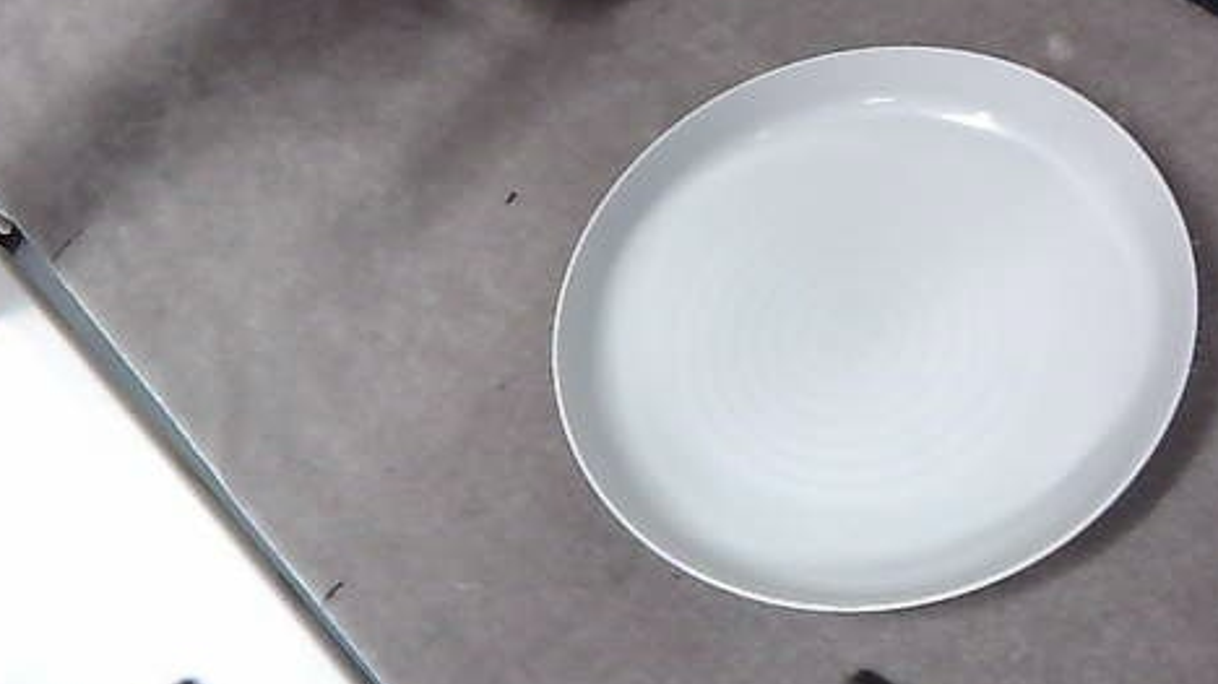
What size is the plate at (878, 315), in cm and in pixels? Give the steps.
Actual size ~ 18.5 cm
Opposite edges: (555, 328), (1195, 328)
Size in the image = 1195 - 555 = 640 px
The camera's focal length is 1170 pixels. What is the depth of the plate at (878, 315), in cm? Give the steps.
Distance from the camera = focal length * actual size / size in the image = 1170 * 18.5 / 640 = 33.8 cm
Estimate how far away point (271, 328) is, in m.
0.459
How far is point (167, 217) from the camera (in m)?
0.503
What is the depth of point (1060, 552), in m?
0.323
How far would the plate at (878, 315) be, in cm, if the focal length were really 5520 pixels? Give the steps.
Distance from the camera = focal length * actual size / size in the image = 5520 * 18.5 / 640 = 159.6 cm
